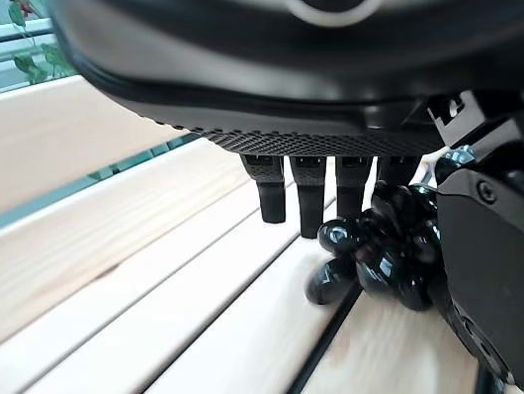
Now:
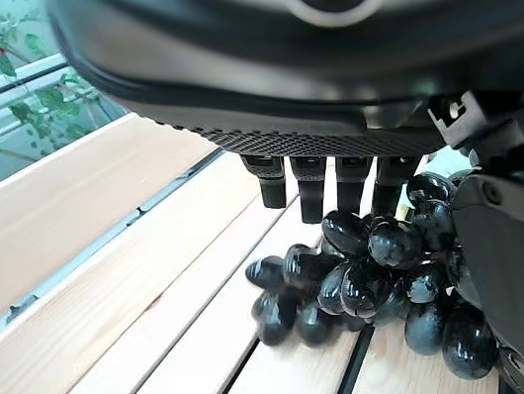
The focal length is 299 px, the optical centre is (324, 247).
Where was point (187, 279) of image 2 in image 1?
[149, 253]
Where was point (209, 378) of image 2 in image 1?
[143, 360]
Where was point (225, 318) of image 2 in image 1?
[179, 298]
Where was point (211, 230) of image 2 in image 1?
[186, 207]
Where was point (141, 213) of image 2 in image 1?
[113, 174]
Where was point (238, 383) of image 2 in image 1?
[174, 370]
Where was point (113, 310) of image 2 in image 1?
[58, 271]
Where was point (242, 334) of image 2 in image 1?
[192, 317]
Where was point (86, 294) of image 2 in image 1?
[31, 248]
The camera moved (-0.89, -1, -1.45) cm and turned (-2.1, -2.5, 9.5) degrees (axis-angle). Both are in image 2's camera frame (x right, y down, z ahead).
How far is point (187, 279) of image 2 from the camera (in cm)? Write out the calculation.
Match in image 1: (149, 253)
Lens distortion: small
Corrected for the turn = (149, 253) rotated by (2.1, 2.5, -9.5) degrees = (169, 269)
Disparity in x = 169 - 187 = -18 px
Pixels from centre = 169 - 324 = -155 px
Depth = (focal length · move right - pixels from centre · move ahead) / disparity = (299 · (-0.89) - (-155) · (-1.45)) / (-18) = (-266.11 - 224.75) / (-18) = -490.86 / (-18) = 27.3 cm
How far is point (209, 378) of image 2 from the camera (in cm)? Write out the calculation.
Match in image 1: (143, 360)
Lens distortion: small
Corrected for the turn = (143, 360) rotated by (2.1, 2.5, -9.5) degrees = (182, 371)
Disparity in x = 182 - 209 = -27 px
Pixels from centre = 182 - 324 = -142 px
Depth = (focal length · move right - pixels from centre · move ahead) / disparity = (299 · (-0.89) - (-142) · (-1.45)) / (-27) = (-266.11 - 205.9) / (-27) = -472.01 / (-27) = 17.5 cm
